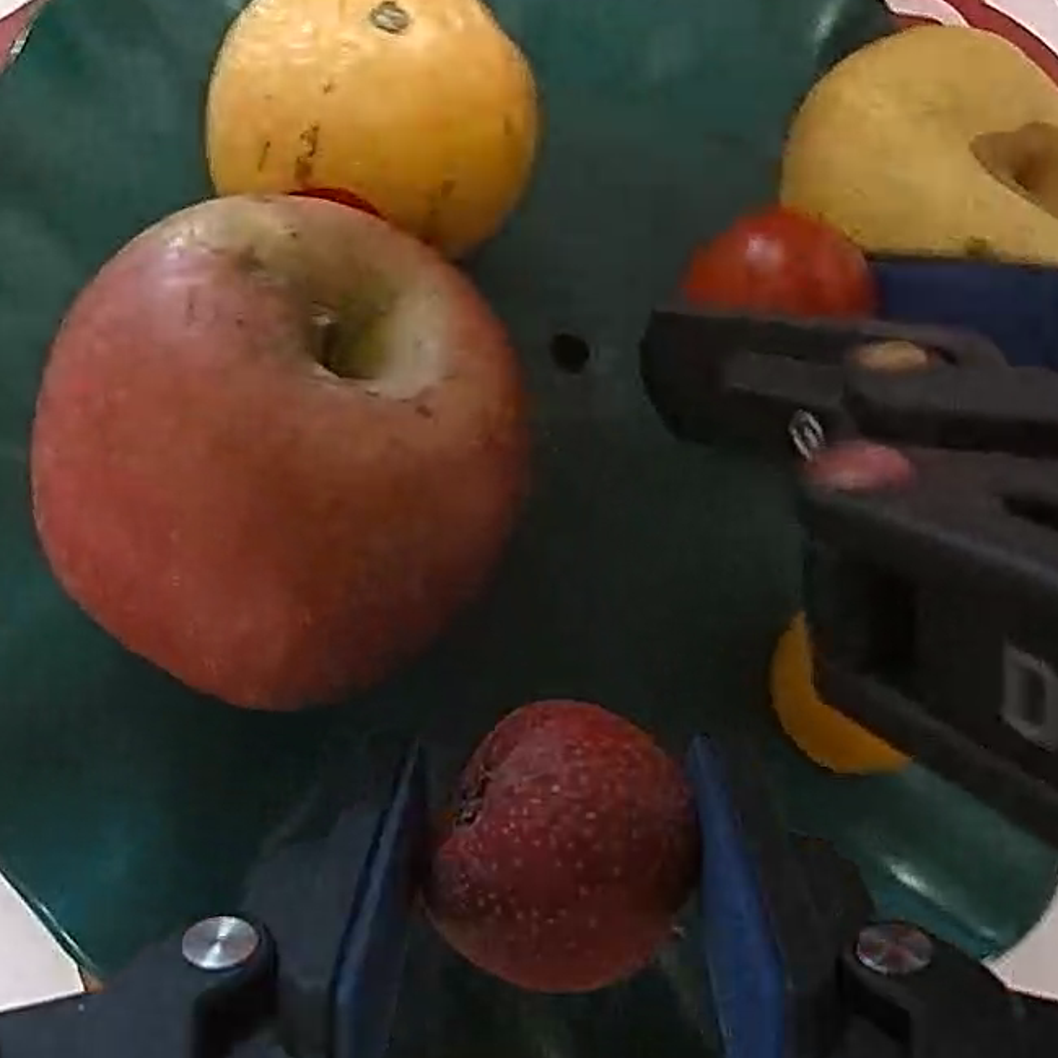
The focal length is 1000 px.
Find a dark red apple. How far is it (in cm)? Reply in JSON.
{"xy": [280, 427], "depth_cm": 10.6}
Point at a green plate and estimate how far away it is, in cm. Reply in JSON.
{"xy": [118, 795], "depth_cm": 12.8}
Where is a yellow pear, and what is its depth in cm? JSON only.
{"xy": [931, 140], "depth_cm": 14.4}
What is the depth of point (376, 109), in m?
0.13
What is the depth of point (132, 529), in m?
0.11
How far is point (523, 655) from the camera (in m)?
0.16
